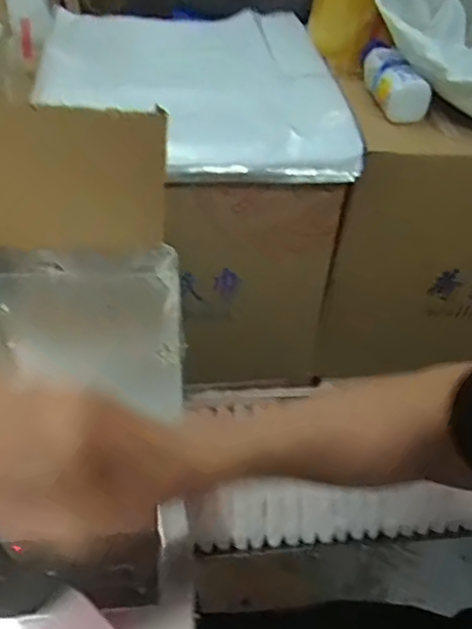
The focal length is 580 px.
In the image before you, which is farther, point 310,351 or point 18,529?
point 310,351

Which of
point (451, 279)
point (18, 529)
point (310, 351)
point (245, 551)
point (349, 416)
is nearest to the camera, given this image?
point (18, 529)

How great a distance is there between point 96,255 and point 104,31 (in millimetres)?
357

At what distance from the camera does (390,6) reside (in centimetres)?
58.6

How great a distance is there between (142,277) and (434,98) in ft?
1.213

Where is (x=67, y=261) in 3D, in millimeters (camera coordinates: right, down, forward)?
(-154, -48, 533)

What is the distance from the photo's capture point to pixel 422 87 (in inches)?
24.09

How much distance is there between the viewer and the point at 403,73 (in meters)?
0.617

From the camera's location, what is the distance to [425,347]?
0.815 m

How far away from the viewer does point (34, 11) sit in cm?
70.6

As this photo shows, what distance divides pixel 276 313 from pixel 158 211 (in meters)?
0.314

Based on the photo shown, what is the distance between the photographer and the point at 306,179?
0.607 meters

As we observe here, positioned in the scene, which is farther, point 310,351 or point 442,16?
point 310,351

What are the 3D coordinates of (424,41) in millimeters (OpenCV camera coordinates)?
(191, -277, 599)

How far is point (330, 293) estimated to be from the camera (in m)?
0.768

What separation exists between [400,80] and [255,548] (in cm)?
48.5

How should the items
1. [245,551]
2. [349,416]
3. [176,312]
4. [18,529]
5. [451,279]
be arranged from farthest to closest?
[451,279], [176,312], [245,551], [349,416], [18,529]

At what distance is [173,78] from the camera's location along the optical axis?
64.4 centimetres

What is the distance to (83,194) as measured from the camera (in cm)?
50.8

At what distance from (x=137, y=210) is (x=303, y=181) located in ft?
0.620

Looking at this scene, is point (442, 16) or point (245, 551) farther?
point (442, 16)

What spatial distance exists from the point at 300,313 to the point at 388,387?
1.343 feet

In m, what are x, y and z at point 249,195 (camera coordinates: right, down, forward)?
(0.014, -0.127, 0.629)
